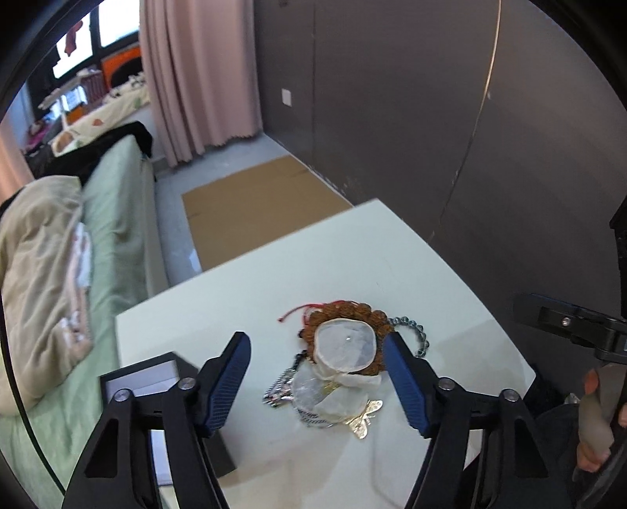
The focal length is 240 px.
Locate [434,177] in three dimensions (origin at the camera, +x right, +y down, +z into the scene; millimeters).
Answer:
(347, -277, 606)

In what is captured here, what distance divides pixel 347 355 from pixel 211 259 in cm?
81.5

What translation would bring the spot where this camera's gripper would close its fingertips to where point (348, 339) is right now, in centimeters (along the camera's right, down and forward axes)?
(2.9, 2.5, 7.7)

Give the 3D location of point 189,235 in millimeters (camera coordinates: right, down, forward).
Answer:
(-560, -165, 956)

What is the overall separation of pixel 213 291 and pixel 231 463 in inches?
7.87

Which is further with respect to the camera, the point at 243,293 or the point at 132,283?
the point at 132,283

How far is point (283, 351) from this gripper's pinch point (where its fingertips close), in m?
0.12

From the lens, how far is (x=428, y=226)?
717 mm

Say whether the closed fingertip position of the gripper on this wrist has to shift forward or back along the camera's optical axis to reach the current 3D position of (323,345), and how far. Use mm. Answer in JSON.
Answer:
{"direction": "forward", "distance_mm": 75}

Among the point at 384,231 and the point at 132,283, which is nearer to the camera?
the point at 384,231

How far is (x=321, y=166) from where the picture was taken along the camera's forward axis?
3.677ft

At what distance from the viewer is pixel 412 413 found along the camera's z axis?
0.07 metres

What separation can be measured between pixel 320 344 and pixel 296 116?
1.25 m

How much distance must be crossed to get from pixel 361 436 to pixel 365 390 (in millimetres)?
48

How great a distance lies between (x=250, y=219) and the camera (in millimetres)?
1004

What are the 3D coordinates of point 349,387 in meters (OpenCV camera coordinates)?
(0.031, 0.105, 0.202)

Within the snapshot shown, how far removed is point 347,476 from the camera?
0.533 ft

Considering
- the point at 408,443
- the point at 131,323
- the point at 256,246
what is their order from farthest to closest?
the point at 256,246, the point at 131,323, the point at 408,443

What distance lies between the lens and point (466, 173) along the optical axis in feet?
1.65

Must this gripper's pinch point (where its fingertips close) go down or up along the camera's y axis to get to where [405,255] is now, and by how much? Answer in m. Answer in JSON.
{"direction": "up", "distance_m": 0.057}

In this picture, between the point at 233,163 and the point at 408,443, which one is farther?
the point at 233,163

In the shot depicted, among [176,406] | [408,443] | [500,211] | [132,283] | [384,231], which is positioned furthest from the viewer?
[500,211]

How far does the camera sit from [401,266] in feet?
0.98

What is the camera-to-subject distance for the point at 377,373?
19.8cm

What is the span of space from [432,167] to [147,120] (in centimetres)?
153.7

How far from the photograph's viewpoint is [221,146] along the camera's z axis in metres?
1.48

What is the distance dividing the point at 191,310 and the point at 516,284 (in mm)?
727
